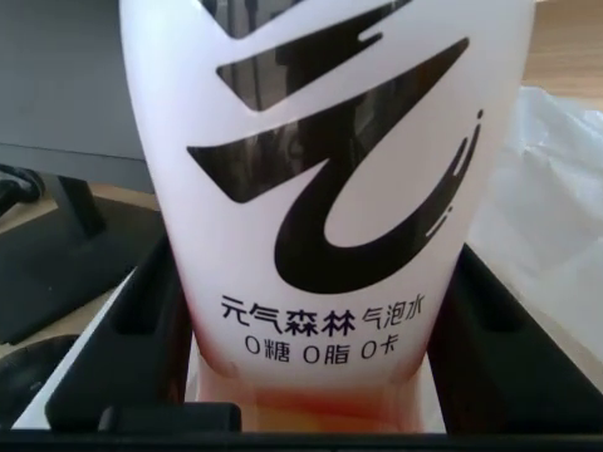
viewer distance to the spot at pixel (118, 173):
0.196m
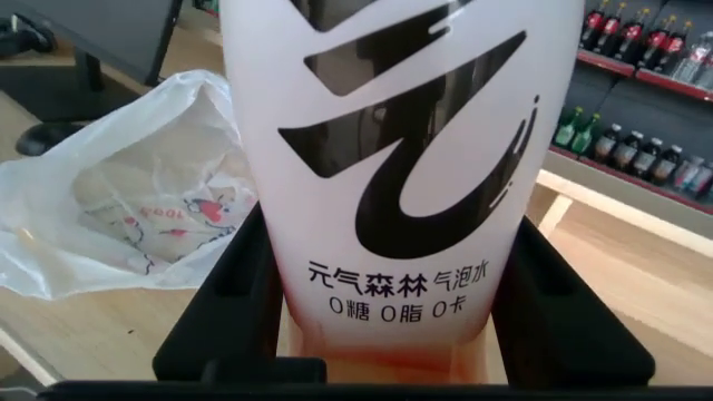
viewer distance to the spot at pixel (84, 304):
0.306m
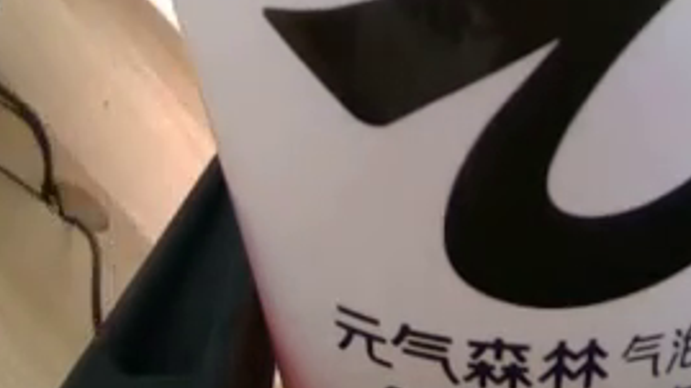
viewer distance to the spot at pixel (237, 332):
0.087m
